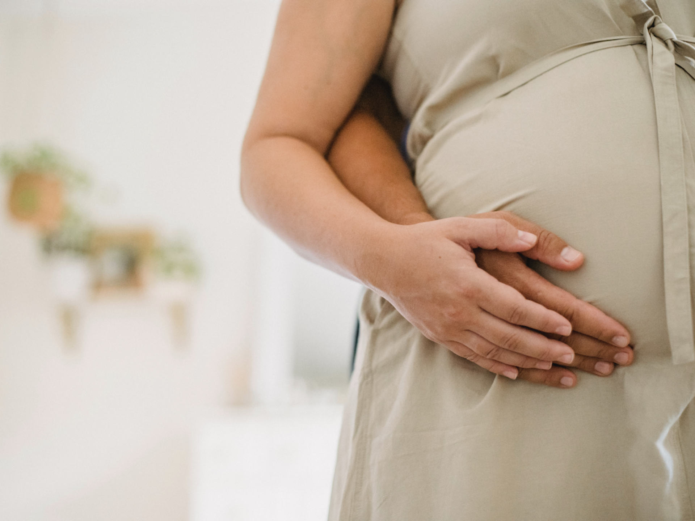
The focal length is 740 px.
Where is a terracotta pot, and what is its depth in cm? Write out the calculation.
Pixel: (37, 199)
Edge pixels: (17, 175), (58, 225)
Span in pixels = √((58 − 17)² + (225 − 175)²) = 65 px
Physical span ≈ 15.0 cm
Depth = focal length × physical span / span in pixels = 740 × 15.0 / 65 = 170.8 cm
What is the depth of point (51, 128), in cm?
207.2
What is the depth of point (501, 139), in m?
0.454
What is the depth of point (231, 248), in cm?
199.9
